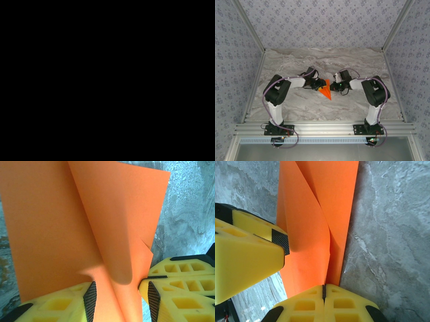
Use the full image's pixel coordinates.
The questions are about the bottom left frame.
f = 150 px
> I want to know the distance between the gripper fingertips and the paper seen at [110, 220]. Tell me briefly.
Measured at the fingertips, my distance to the paper seen at [110, 220] is 4.7cm.
